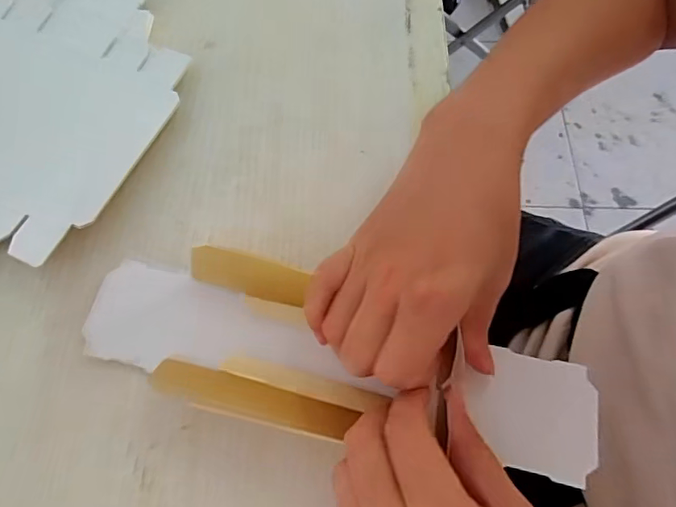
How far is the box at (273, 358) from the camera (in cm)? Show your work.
Edges: (99, 287), (597, 454)
Actual size ≈ 25.7 cm
Size in pixels = √((597 − 99)² + (454 − 287)²) = 525 px
Focal length ≈ 480 px
Distance = focal length × actual size ÷ size in pixels = 480 × 25.7 ÷ 525 = 23.5 cm
